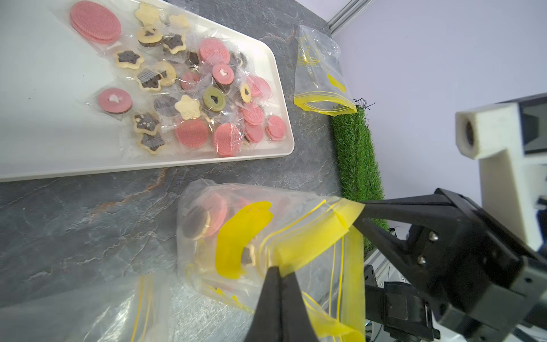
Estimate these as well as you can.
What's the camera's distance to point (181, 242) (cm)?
about 23.3 cm
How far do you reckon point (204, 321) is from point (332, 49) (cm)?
about 60.1 cm
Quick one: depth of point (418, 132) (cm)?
about 58.3 cm
